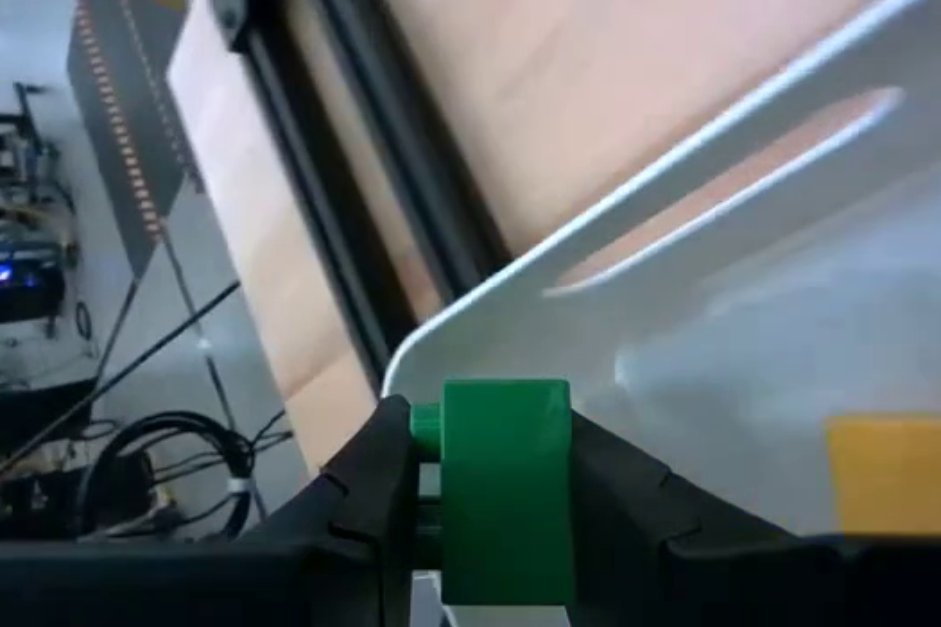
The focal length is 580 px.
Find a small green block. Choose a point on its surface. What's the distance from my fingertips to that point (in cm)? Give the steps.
Where the fingertips would meet: pixel (473, 429), depth ≈ 11.0 cm
Small green block: pixel (506, 488), depth ≈ 8.1 cm
Forward = object depth − fingertip depth = 8.1 − 11.0 = -2.9 cm
Right of the fingertips ≈ 0.2 cm
Down from the fingertips ≈ 0.3 cm
Straight-line distance = √(forward² + right² + down²) = √((-2.9)² + 0.2² + 0.3²) = 2.9 cm
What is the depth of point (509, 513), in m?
0.08
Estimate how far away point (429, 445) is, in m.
0.09
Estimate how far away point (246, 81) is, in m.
0.29
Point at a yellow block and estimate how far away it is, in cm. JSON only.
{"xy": [907, 475], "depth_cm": 11.8}
